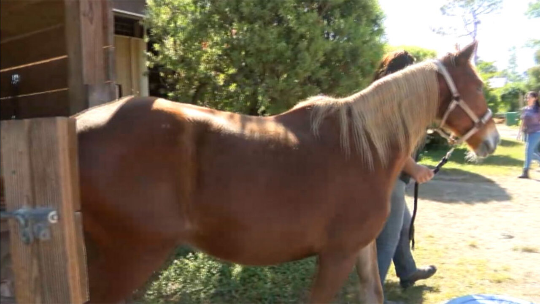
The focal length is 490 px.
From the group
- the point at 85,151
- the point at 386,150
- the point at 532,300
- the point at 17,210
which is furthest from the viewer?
the point at 532,300

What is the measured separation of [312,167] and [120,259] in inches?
40.4

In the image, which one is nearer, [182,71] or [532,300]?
[532,300]

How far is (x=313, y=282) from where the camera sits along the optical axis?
8.80 ft

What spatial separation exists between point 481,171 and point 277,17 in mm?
8136

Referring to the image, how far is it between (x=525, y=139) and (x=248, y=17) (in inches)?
324

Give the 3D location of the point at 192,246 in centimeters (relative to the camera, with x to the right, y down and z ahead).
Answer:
(-40, 49, 253)

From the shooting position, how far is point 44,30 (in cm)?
321

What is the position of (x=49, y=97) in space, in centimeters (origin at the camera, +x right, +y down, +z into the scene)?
(-144, -36, 319)

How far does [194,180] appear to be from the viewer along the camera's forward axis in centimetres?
235

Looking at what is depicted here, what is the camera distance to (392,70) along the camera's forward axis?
3449mm

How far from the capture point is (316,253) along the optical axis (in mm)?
2584

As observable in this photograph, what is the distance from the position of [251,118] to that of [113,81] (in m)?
0.82

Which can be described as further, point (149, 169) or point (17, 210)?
point (149, 169)

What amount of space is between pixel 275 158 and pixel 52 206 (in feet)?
4.04

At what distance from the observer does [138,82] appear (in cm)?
730

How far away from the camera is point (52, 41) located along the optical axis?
3131 mm

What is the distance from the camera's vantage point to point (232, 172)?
237 cm

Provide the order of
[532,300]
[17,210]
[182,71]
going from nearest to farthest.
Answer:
[17,210] → [532,300] → [182,71]

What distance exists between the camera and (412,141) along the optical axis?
277 centimetres

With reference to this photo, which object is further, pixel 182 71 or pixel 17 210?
pixel 182 71

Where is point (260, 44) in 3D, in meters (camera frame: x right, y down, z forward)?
(-0.08, -0.89, 4.06)

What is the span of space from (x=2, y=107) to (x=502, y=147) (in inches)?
606
